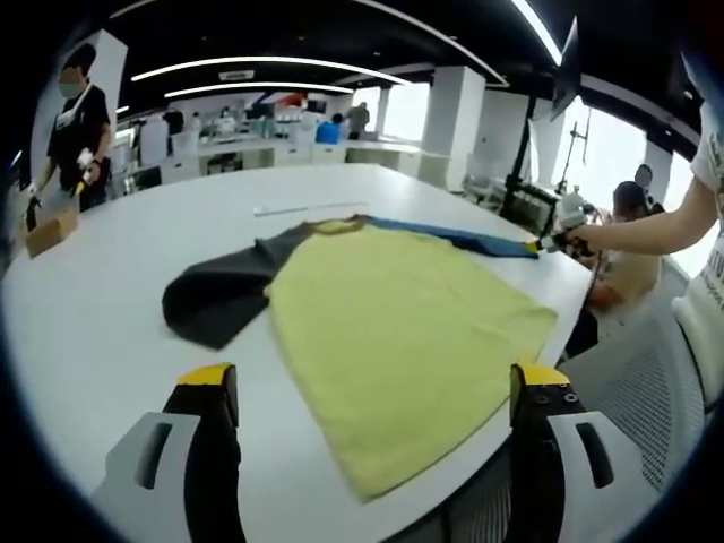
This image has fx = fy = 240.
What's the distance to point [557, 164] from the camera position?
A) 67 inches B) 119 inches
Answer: B
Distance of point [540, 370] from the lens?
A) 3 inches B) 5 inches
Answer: A
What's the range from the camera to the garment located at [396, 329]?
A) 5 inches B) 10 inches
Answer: B
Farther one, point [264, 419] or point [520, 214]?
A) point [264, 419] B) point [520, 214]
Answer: B
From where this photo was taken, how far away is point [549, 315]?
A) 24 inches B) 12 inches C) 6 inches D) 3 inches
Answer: B
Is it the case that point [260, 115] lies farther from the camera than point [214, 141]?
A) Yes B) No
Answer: A
